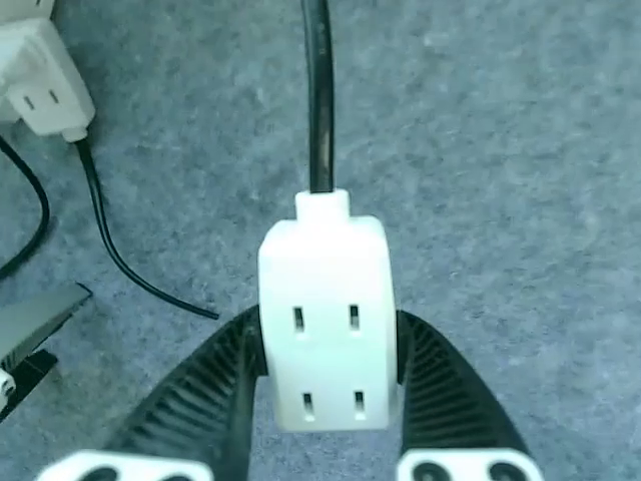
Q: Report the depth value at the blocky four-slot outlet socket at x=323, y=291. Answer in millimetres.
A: The blocky four-slot outlet socket at x=323, y=291 is at a depth of 109 millimeters.
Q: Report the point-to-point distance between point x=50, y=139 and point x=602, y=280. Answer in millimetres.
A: The distance of point x=50, y=139 from point x=602, y=280 is about 295 millimeters.
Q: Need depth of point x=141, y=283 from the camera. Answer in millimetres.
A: From the lens, point x=141, y=283 is about 258 millimeters away.
